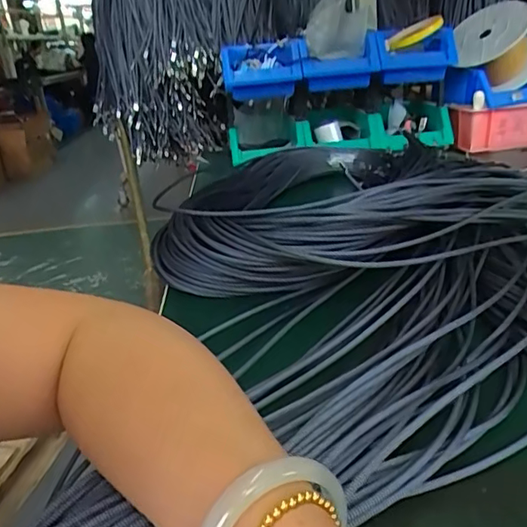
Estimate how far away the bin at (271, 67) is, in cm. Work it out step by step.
Endpoints: (222, 76), (301, 67)
Physical span ≈ 14.0 cm
Apparent span = √((301 − 222)² + (76 − 67)²) = 80 px
Focal length ≈ 530 px
Depth = focal length × physical span / apparent span = 530 × 14.0 / 80 = 92.8 cm
